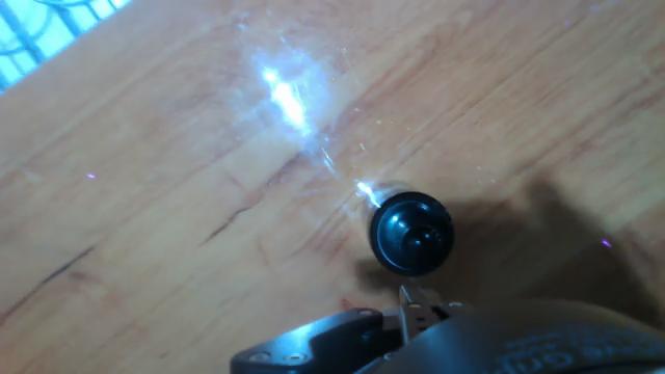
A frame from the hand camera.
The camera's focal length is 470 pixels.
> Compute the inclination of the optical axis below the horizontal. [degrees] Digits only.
85
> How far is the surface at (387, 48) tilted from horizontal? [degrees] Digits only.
0
